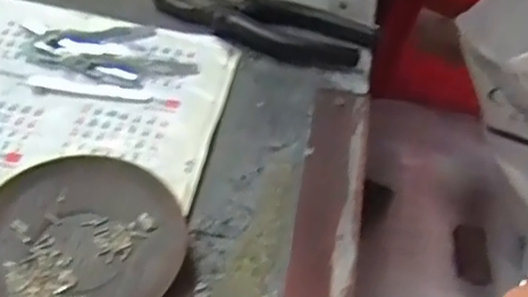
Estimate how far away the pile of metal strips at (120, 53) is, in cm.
46.0
